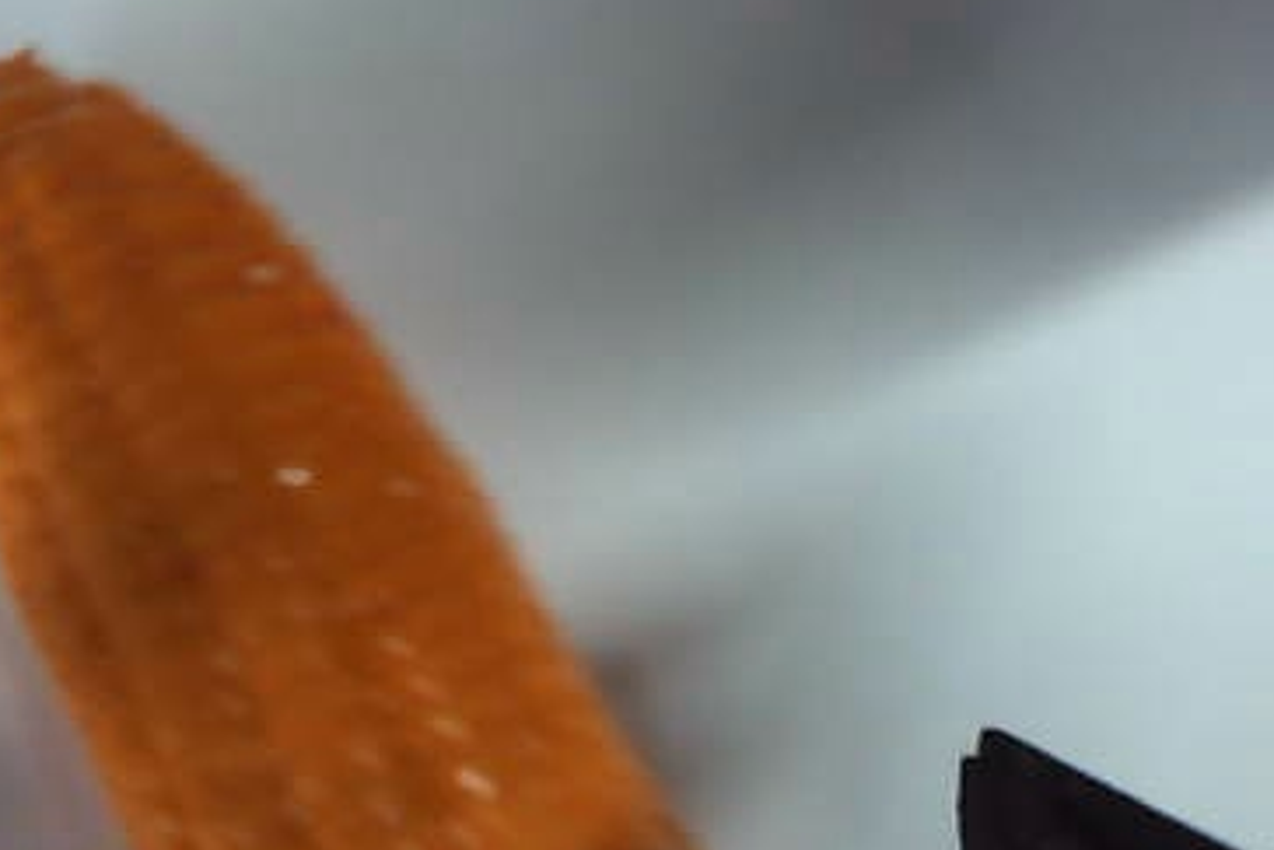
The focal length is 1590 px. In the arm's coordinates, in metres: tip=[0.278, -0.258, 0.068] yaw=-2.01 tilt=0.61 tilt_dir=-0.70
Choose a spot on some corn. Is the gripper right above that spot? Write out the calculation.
Corn: at (337, 753)
Where the gripper would land: (431, 791)
Offset right in the picture ~ -0.009 m
Offset up in the picture ~ 0.002 m
Picture right, in the arm's axes = (cos(yaw), sin(yaw)) = (cos(-2.01), sin(-2.01)) = (-0.425, -0.905)
Picture up, in the arm's axes = (-sin(yaw), cos(yaw)) = (0.905, -0.425)
Move = offset right * picture right + offset up * picture up = -0.009 * (-0.425, -0.905) + 0.002 * (0.905, -0.425) = (0.006, 0.007) m
New position = tip + move = (0.278, -0.258) + (0.006, 0.007) = (0.284, -0.251) m
Length of the move = sqrt(0.006**2 + 0.007**2) = 0.009 m
Lined up (within 0.02 m)? 0.009 < 0.02, so yes
